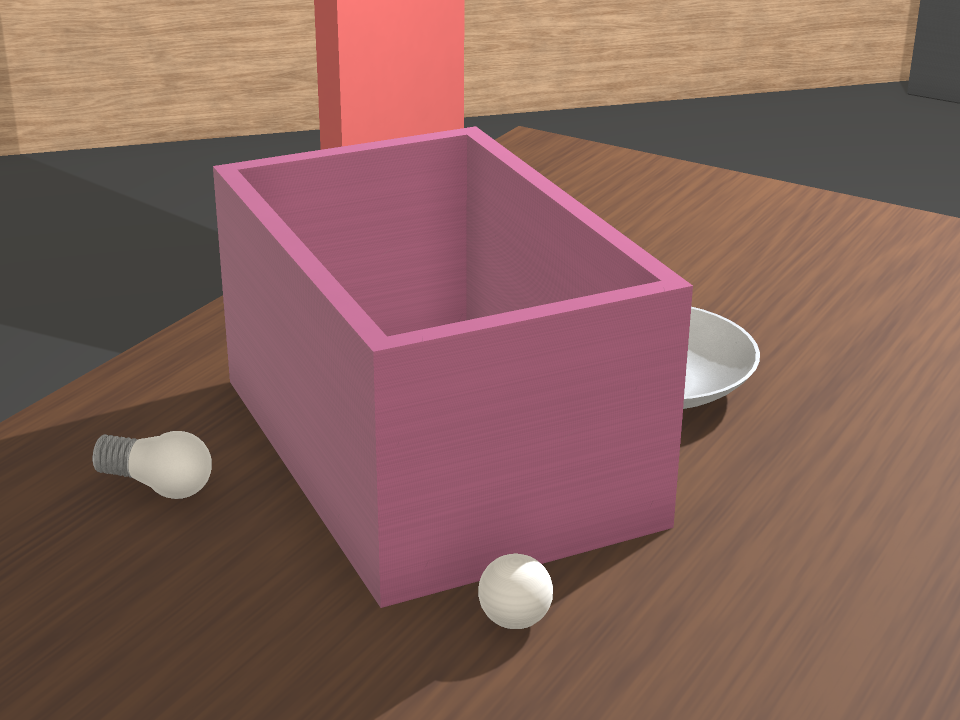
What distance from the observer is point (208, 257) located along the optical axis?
10.031 feet

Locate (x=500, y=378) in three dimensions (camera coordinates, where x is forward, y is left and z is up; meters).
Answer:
(0.865, -0.012, -0.010)

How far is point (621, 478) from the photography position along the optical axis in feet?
3.078

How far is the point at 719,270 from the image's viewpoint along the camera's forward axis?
1320 millimetres

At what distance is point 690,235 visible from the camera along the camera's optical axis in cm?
138.5

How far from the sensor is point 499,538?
917 mm

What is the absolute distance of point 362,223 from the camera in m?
1.114

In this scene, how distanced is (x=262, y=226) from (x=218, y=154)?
2.663m

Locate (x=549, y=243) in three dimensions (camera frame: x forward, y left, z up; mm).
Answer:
(1029, -47, 78)

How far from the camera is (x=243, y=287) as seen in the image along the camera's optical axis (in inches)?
41.26

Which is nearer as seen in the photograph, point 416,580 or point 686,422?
point 416,580

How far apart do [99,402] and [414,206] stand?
0.269 metres

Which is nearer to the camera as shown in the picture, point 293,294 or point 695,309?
point 293,294

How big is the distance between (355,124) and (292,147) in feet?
4.304

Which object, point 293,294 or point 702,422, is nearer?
point 293,294

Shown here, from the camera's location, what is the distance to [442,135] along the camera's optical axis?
1117 mm

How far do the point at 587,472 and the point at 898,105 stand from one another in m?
3.229

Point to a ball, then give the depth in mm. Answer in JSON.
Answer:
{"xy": [515, 591], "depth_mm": 860}
